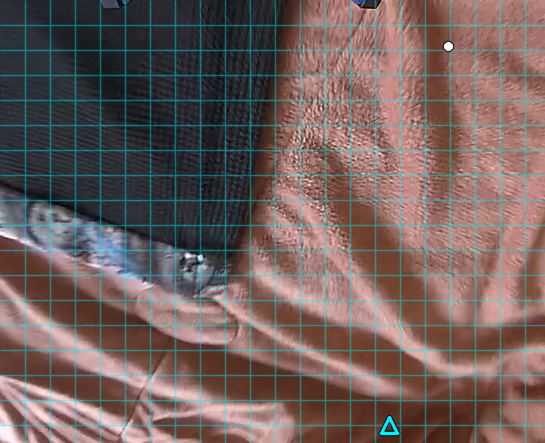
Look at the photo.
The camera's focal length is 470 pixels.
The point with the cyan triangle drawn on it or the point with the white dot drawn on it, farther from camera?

Measured from the camera, the farther of the point with the cyan triangle drawn on it and the point with the white dot drawn on it is the point with the cyan triangle drawn on it.

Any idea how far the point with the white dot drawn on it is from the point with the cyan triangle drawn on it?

A straight line from the point with the white dot drawn on it to the point with the cyan triangle drawn on it would be 0.243 m long.

